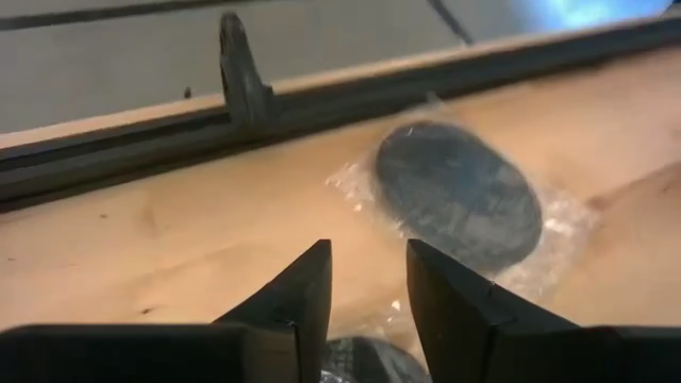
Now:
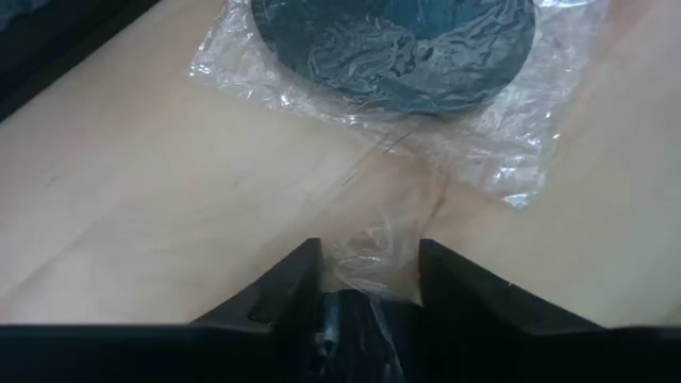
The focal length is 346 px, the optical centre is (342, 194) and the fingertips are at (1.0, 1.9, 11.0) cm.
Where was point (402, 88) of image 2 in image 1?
[453, 240]
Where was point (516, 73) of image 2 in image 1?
[525, 257]
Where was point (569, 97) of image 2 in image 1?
[555, 284]
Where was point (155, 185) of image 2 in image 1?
[280, 241]
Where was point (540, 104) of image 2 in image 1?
[536, 282]
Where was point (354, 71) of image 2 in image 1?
[426, 220]
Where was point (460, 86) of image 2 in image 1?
[489, 252]
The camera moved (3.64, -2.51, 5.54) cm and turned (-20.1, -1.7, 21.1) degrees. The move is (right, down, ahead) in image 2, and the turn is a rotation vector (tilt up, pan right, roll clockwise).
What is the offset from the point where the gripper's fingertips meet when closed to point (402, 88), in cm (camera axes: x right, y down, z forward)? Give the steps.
Same point in image 1: (453, 240)
Lens distortion: small
With the camera's turn undone = (453, 240) rotated by (20.1, 1.7, -21.1) degrees = (455, 72)
Parallax in x = 455 - 402 = 53 px
Pixels from centre = 455 - 342 = 113 px
Depth = (focal length * move right - pixels from centre * move ahead) / parallax = (346 * 3.64 - 113 * 5.54) / 53 = (1259.44 - 626.02) / 53 = 633.42 / 53 = 12.0 cm
Right of the camera = (x - centre x) * depth / focal length = (402 - 342) * 12.0 / 346 = 2.1 cm
Down from the camera = (y - centre y) * depth / focal length = (88 - 194) * 12.0 / 346 = -3.7 cm
Offset = (right, down, depth) - fingertips = (2.1, -3.7, 12.0) - (1.0, 1.9, 11.0) = (1.1, -5.6, 1.0) cm
If I closed now, would that point be between the fingertips? no
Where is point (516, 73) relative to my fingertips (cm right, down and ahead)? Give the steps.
Same point in image 1: (525, 257)
Lens distortion: small
With the camera's turn undone = (525, 257) rotated by (20.1, 1.7, -21.1) degrees = (533, 61)
Parallax in x = 533 - 516 = 17 px
Pixels from centre = 533 - 342 = 191 px
Depth = (focal length * move right - pixels from centre * move ahead) / parallax = (346 * 3.64 - 191 * 5.54) / 17 = (1259.44 - 1058.14) / 17 = 201.3 / 17 = 11.8 cm
Right of the camera = (x - centre x) * depth / focal length = (516 - 342) * 11.8 / 346 = 5.9 cm
Down from the camera = (y - centre y) * depth / focal length = (73 - 194) * 11.8 / 346 = -4.1 cm
Offset = (right, down, depth) - fingertips = (5.9, -4.1, 11.8) - (1.0, 1.9, 11.0) = (4.9, -6.0, 0.8) cm
If I closed now, would that point be between the fingertips? no
